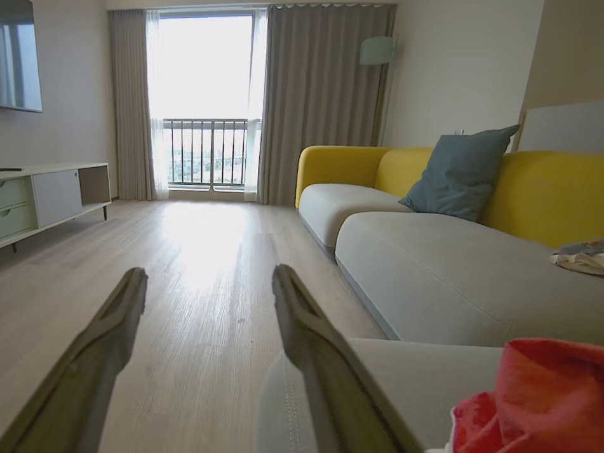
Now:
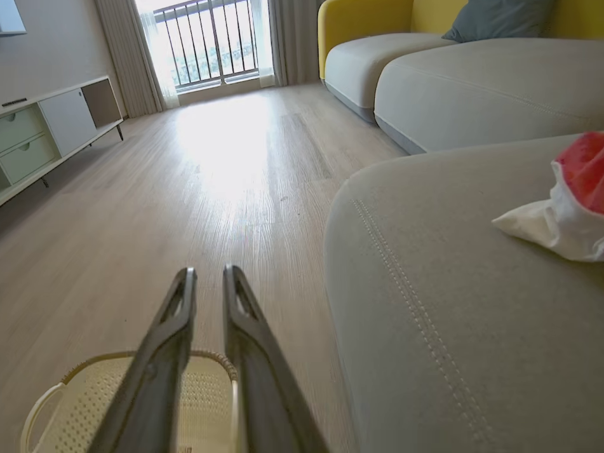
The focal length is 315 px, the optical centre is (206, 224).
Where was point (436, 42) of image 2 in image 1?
[393, 206]
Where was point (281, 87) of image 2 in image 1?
[261, 204]
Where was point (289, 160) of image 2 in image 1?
[254, 281]
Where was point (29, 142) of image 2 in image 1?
[10, 209]
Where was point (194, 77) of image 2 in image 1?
[186, 179]
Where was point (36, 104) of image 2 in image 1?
[29, 177]
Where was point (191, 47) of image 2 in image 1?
[189, 155]
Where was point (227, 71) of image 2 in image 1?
[216, 180]
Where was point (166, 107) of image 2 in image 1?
[155, 197]
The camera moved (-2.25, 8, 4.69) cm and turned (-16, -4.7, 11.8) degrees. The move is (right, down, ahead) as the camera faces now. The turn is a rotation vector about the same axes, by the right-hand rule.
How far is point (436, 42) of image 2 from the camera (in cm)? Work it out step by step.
Same point in image 1: (393, 206)
Lens distortion: too large to triangulate
Estimated depth ≈ 132.6 cm
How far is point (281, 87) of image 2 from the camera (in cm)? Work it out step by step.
Same point in image 1: (261, 204)
Lens distortion: small
Corrected for the turn = (261, 204) rotated by (16, 4.7, -11.8) degrees = (277, 96)
Parallax in y = 96 - 87 = 9 px, too small to triangulate
Estimated depth ≈ 306.2 cm
